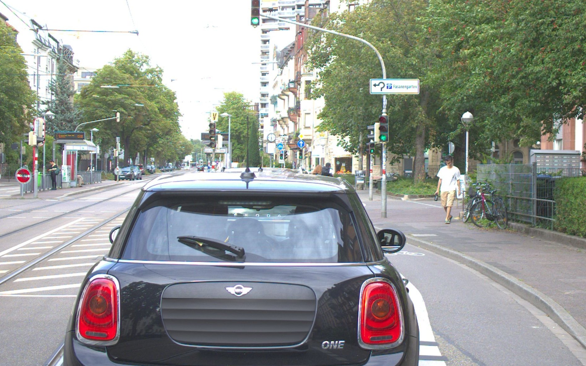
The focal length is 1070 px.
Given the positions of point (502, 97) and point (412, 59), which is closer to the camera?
point (502, 97)

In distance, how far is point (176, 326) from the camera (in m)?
4.41

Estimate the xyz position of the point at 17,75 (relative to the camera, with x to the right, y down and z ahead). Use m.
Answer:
(-20.29, -7.86, 78.58)

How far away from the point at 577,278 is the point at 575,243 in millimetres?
5318

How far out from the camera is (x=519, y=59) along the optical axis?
17874 millimetres

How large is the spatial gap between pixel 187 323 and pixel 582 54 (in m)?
13.9

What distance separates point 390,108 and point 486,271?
37.3 m

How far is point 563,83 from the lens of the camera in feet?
57.0

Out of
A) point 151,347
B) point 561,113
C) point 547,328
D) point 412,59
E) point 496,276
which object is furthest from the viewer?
point 412,59

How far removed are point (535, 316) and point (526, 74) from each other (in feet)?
25.3

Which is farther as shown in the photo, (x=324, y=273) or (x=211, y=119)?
(x=211, y=119)

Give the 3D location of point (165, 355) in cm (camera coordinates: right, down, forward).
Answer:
(-55, 74, 461)

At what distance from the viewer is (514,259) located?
657 inches

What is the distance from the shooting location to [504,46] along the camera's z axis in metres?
18.2

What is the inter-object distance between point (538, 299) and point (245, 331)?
829cm

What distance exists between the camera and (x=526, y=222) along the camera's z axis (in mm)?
23894

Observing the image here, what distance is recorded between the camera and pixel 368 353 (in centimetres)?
456

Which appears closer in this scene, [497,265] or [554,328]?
[554,328]

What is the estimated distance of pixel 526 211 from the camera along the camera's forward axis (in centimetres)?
2390

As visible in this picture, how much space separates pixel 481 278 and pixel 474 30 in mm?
6347

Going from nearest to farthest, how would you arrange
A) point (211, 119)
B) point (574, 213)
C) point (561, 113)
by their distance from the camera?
point (561, 113) < point (574, 213) < point (211, 119)

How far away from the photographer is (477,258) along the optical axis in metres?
16.8

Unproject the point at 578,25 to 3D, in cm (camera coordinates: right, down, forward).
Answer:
(453, -248, 1692)
